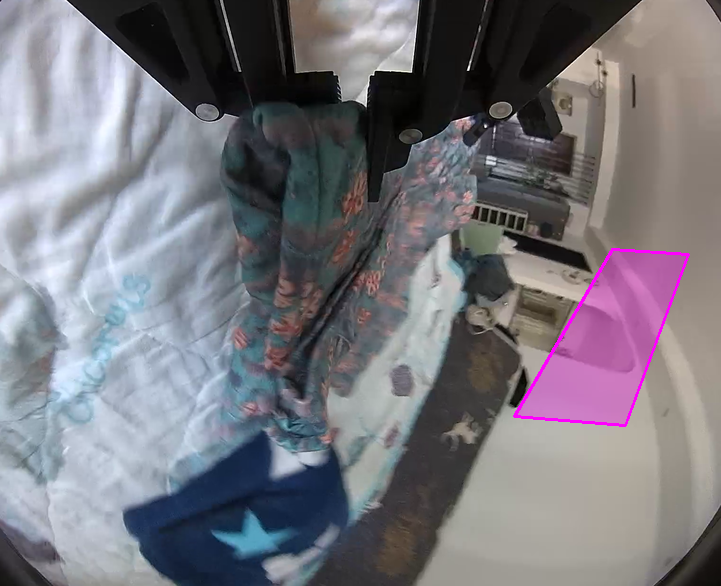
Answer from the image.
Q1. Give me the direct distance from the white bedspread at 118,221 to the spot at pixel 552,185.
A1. 202.9 inches

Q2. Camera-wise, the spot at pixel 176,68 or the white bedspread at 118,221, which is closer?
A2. the spot at pixel 176,68

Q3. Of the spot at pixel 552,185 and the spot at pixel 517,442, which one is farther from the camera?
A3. the spot at pixel 552,185

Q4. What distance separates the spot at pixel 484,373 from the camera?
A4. 53.3 inches

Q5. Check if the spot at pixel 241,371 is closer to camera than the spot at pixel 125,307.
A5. no

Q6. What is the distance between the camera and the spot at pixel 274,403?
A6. 5.9 inches

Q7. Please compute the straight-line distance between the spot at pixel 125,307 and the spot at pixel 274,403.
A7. 3.6 inches

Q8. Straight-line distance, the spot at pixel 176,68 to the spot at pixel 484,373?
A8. 60.8 inches

